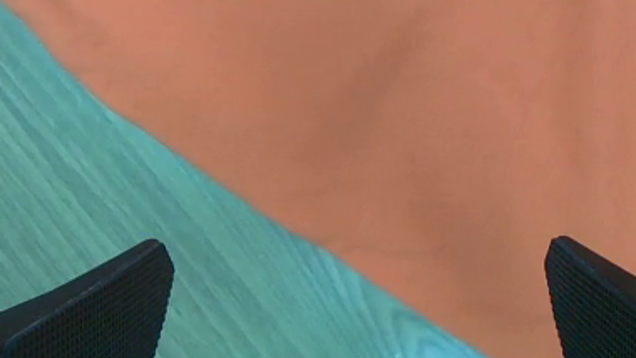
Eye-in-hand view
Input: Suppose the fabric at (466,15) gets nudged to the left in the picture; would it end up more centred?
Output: Yes.
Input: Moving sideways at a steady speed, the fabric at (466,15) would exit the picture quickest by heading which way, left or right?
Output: Right.
